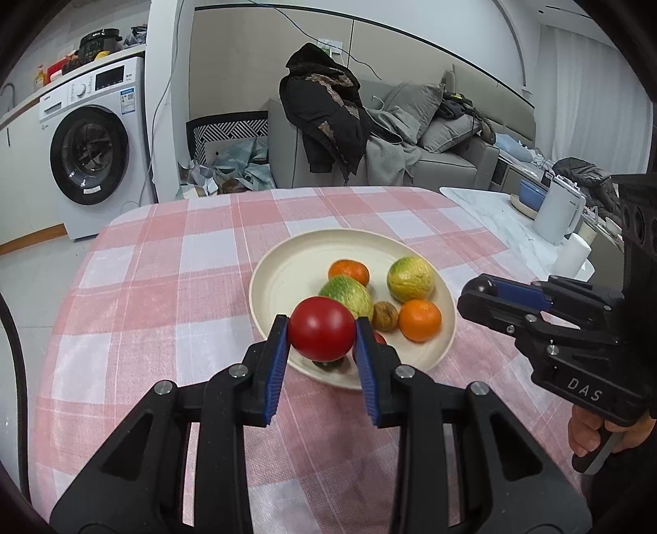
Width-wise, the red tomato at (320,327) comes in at 1.2 inches.
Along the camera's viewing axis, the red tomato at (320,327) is 4.1 inches out.
